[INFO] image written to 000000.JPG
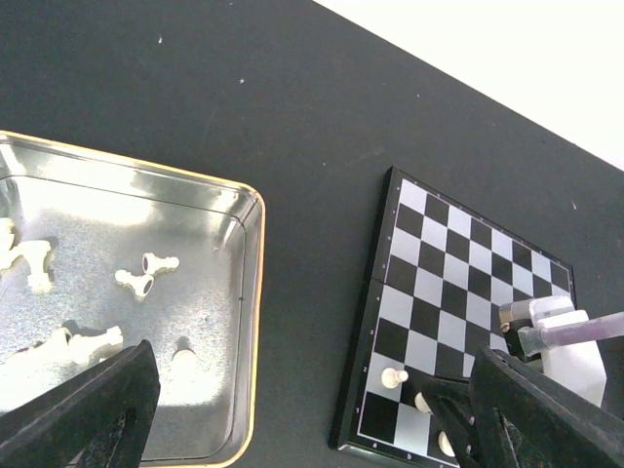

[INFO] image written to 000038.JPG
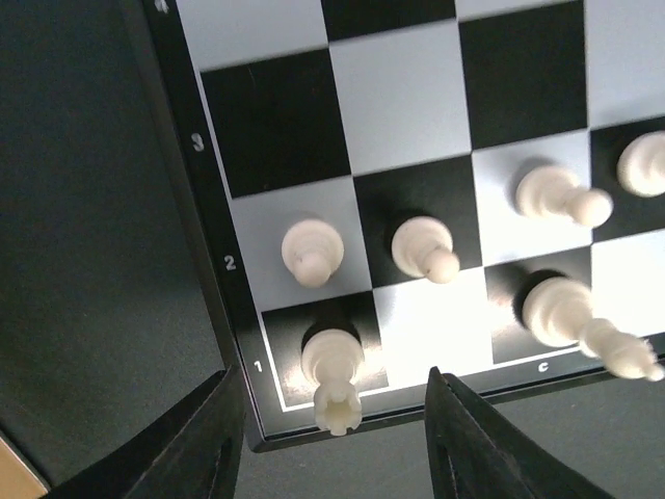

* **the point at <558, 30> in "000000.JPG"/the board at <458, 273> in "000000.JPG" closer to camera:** The board at <458, 273> in "000000.JPG"
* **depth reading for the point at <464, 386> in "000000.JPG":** 25.7 centimeters
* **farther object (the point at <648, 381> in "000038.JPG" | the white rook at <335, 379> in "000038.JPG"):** The point at <648, 381> in "000038.JPG"
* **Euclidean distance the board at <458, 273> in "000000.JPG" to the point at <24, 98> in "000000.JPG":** 41.4 centimeters
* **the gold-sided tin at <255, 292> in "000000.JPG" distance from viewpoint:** 25.7 centimeters
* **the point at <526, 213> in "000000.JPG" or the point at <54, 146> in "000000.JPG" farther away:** The point at <526, 213> in "000000.JPG"
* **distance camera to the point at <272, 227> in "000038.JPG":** 10.7 centimeters
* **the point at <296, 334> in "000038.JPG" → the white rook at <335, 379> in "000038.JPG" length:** 2.0 centimeters
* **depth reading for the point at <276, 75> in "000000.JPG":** 41.9 centimeters
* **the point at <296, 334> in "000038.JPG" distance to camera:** 11.5 centimeters
